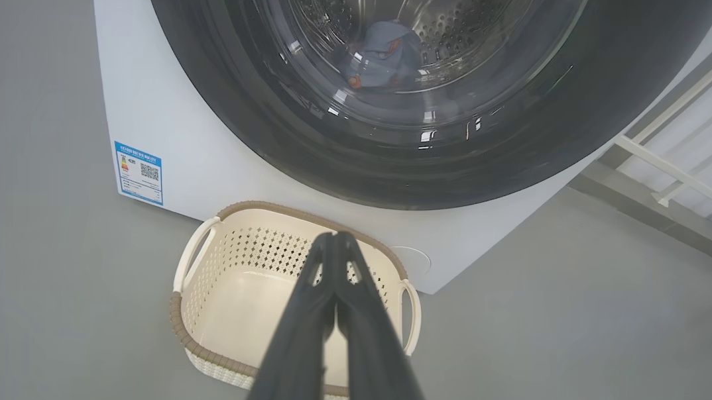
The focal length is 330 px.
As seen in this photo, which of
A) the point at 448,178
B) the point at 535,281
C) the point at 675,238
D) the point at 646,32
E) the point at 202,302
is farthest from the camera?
the point at 675,238

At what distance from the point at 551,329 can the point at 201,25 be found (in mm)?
791

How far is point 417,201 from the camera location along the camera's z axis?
0.383 meters

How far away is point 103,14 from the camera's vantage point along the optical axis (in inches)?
12.00

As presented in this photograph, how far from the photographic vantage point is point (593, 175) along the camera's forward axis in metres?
1.243

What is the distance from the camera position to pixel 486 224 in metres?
0.479

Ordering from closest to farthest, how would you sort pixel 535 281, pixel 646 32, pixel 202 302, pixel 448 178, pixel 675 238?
pixel 646 32 → pixel 448 178 → pixel 202 302 → pixel 535 281 → pixel 675 238

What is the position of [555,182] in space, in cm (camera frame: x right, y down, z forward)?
(25.1, -2.2, 41.4)

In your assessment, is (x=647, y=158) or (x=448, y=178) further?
(x=647, y=158)

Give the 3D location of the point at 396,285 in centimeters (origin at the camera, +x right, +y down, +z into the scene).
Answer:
(5.8, 12.4, 48.1)

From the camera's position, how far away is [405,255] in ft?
1.794

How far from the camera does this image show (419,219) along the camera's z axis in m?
0.482

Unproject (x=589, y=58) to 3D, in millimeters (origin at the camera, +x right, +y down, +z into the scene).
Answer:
(199, -121, 272)

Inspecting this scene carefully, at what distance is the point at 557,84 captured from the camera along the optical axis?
293mm

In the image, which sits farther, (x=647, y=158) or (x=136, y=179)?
(x=647, y=158)

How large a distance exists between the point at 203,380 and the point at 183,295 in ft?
0.403

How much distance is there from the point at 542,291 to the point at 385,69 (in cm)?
63.4

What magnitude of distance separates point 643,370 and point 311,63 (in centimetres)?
90.6

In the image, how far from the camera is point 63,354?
0.361 metres

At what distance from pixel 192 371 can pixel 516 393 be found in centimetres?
50.3

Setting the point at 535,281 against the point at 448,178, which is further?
the point at 535,281

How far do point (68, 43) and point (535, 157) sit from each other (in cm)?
95.5

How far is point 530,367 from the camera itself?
598 mm
